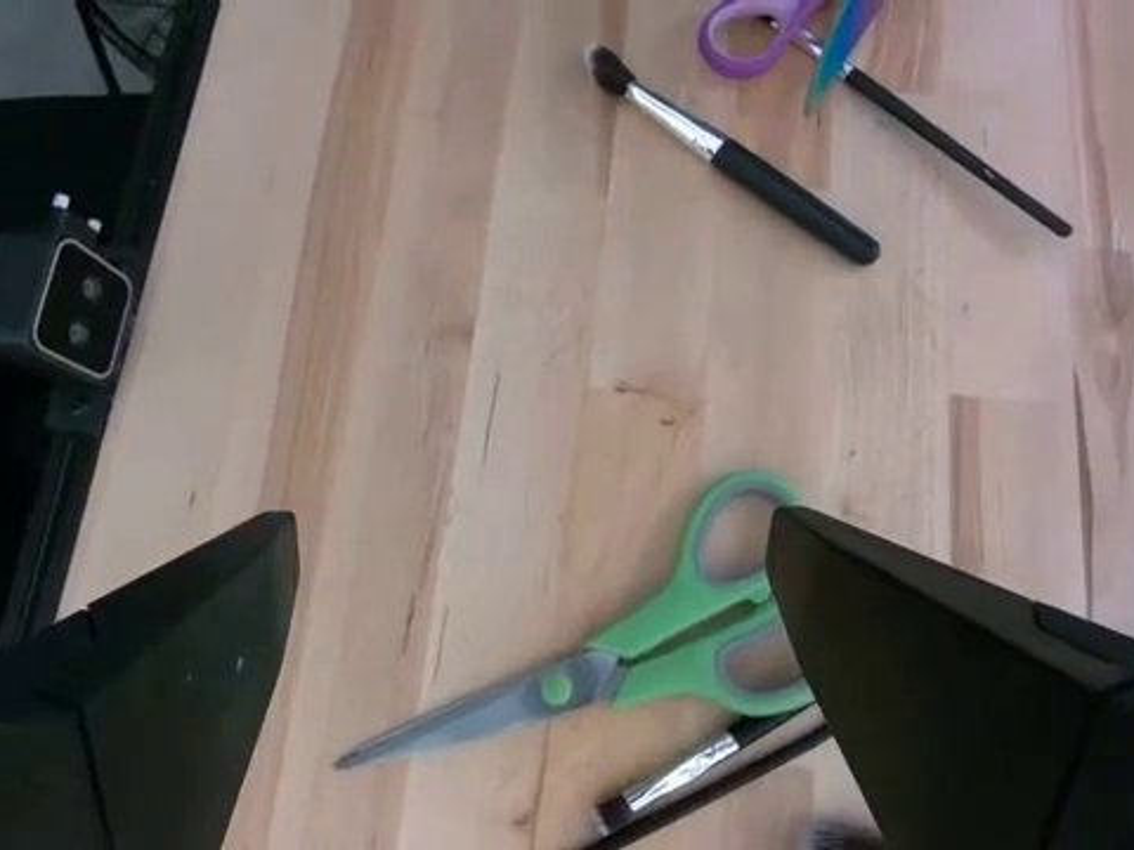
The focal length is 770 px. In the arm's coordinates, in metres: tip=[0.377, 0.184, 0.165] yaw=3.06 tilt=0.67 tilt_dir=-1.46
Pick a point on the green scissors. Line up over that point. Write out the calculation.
Green scissors: pixel (622, 674)
Spot straight below the gripper: (584, 612)
Gap right in the picture ≈ 0.012 m
Gap up in the picture ≈ -0.021 m
Picture right, in the arm's axes = (cos(yaw), sin(yaw)) = (cos(3.06), sin(3.06)) = (-0.997, 0.082)
Picture up, in the arm's axes = (-sin(yaw), cos(yaw)) = (-0.082, -0.997)
Move = gap right * picture right + gap up * picture up = 0.012 * (-0.997, 0.082) + (-0.021) * (-0.082, -0.997) = (-0.010, 0.022) m
New position = tip + move = (0.377, 0.184) + (-0.010, 0.022) = (0.367, 0.206) m
Distance to move = sqrt((-0.010)^2 + 0.022^2) = 0.024 m
Lined up before the move (within 0.02 m)? 0.024 >= 0.02, so no
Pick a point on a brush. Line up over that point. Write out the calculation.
Brush: pixel (738, 164)
Spot straight below the gripper: (584, 612)
Gap right in the picture ≈ 0.066 m
Gap up in the picture ≈ 0.168 m
Picture right, in the arm's axes = (cos(yaw), sin(yaw)) = (cos(3.06), sin(3.06)) = (-0.997, 0.082)
Picture up, in the arm's axes = (-sin(yaw), cos(yaw)) = (-0.082, -0.997)
Move = gap right * picture right + gap up * picture up = 0.066 * (-0.997, 0.082) + 0.168 * (-0.082, -0.997) = (-0.080, -0.162) m
New position = tip + move = (0.377, 0.184) + (-0.080, -0.162) = (0.297, 0.022) m
Distance to move = sqrt((-0.080)^2 + (-0.162)^2) = 0.181 m
Lined up before the move (within 0.02 m)? 0.181 >= 0.02, so no
